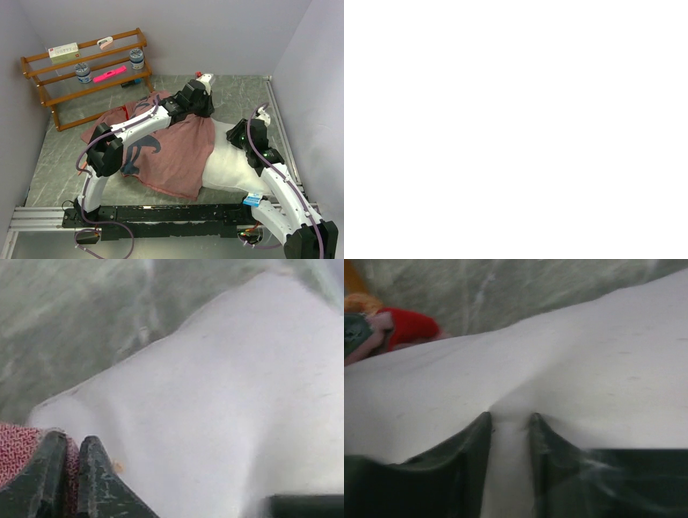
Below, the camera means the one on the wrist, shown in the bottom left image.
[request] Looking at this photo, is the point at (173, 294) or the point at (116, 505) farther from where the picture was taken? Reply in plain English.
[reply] Of the point at (173, 294) and the point at (116, 505), the one with the larger depth is the point at (173, 294).
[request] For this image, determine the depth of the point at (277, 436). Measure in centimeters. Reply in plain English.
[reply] The distance from the camera to the point at (277, 436) is 30.2 cm.
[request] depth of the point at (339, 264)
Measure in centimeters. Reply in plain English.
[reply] Looking through the camera, the point at (339, 264) is about 52.6 cm away.
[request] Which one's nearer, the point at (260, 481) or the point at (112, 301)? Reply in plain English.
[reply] Of the point at (260, 481) and the point at (112, 301), the shallower in depth is the point at (260, 481).
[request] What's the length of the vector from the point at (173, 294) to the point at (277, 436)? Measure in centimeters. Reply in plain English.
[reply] The vector from the point at (173, 294) to the point at (277, 436) has a length of 15.4 cm.
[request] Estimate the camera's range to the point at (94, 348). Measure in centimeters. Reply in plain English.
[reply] By my estimate, the point at (94, 348) is 35.8 cm from the camera.
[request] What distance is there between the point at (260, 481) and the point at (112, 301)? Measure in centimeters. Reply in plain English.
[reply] The straight-line distance between the point at (260, 481) and the point at (112, 301) is 16.9 cm.
